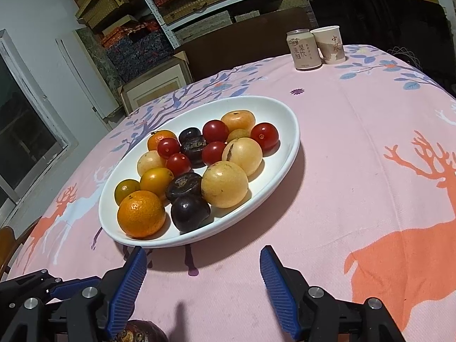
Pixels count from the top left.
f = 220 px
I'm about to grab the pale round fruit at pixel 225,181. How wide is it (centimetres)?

3.8 cm

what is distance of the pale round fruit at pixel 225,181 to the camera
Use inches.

6.7 in

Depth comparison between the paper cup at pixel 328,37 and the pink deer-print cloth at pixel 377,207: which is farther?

the paper cup

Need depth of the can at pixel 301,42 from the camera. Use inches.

13.3 in

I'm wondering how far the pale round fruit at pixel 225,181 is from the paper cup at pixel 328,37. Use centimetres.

42.8 cm

